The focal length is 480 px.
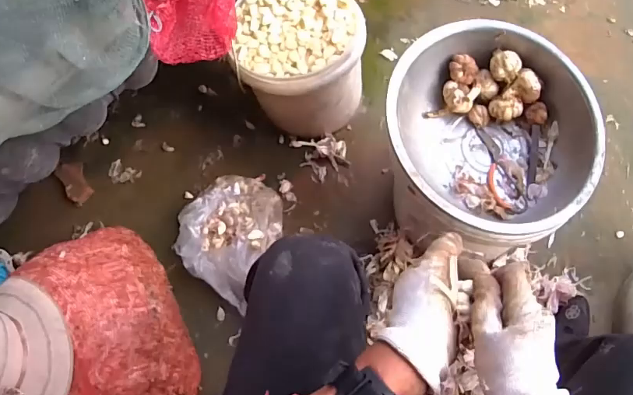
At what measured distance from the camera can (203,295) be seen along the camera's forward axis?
0.97 meters

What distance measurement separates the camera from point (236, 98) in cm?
114.8

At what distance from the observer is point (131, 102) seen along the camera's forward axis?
1.17 metres

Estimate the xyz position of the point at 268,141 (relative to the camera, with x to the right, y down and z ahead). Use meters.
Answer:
(-0.110, -0.129, 1.096)

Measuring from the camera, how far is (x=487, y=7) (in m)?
1.24

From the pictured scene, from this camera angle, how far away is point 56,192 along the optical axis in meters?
1.06

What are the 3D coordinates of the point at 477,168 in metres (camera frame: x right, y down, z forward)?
(0.251, -0.044, 0.713)

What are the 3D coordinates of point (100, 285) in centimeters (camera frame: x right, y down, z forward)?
(-37.0, 15.6, 76.1)

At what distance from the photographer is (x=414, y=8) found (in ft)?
4.05

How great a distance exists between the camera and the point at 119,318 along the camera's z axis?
2.447 feet

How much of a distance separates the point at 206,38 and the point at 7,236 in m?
0.80

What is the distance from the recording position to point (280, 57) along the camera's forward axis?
858mm

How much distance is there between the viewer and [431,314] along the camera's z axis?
0.35 meters
